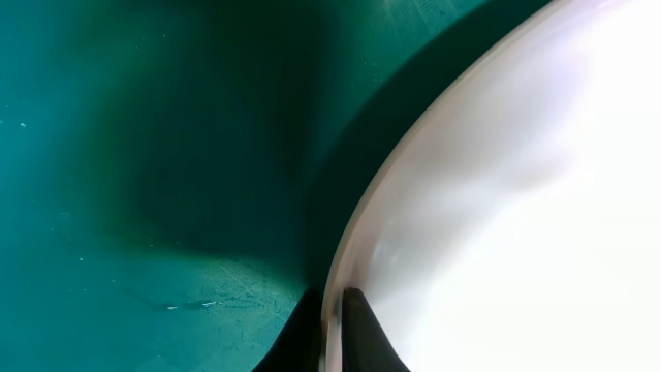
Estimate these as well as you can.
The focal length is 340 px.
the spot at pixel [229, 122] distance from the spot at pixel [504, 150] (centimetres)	7
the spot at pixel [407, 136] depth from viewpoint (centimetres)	8
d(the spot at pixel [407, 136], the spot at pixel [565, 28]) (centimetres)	4
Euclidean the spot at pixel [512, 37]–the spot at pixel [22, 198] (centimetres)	11
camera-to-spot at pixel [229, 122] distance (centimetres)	7
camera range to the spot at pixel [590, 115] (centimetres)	8
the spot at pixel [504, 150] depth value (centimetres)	8
